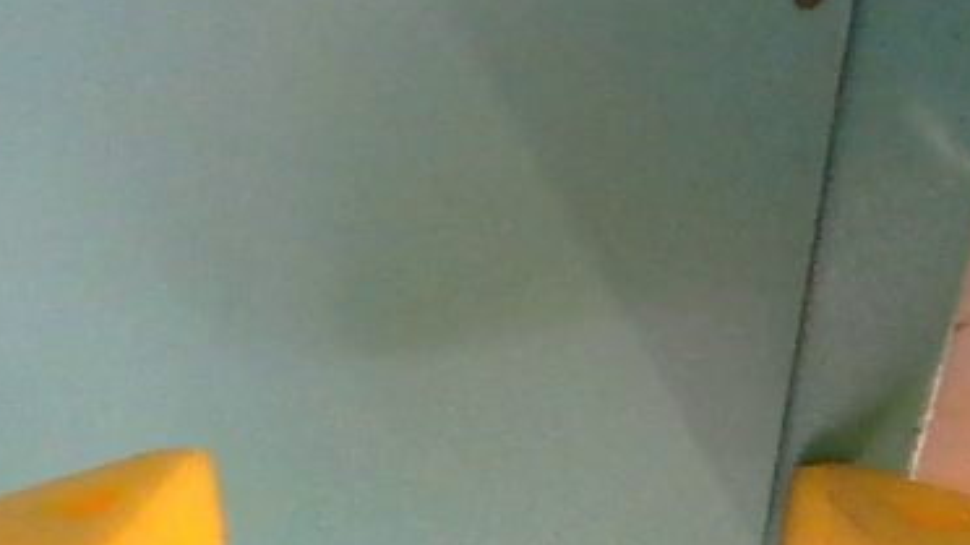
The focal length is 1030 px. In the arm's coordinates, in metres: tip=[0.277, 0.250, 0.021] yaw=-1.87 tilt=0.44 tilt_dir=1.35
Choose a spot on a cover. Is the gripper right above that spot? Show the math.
Cover: pixel (501, 475)
Going straight down, the gripper lands at: (539, 453)
Offset right in the image ≈ -0.005 m
Offset up in the image ≈ -0.006 m
Image right, in the arm's axes = (cos(yaw), sin(yaw)) = (cos(-1.87), sin(-1.87)) = (-0.295, -0.956)
Image up, in the arm's axes = (-sin(yaw), cos(yaw)) = (0.956, -0.295)
Move = offset right × image right + offset up × image up = -0.005 × (-0.295, -0.956) + (-0.006) × (0.956, -0.295) = (-0.004, 0.007) m
Target = tip + move = (0.277, 0.250) + (-0.004, 0.007) = (0.273, 0.257) m
Distance to move = √((-0.004)² + 0.007²) = 0.008 m
Lined up (within 0.02 m)? 0.008 < 0.02, so yes
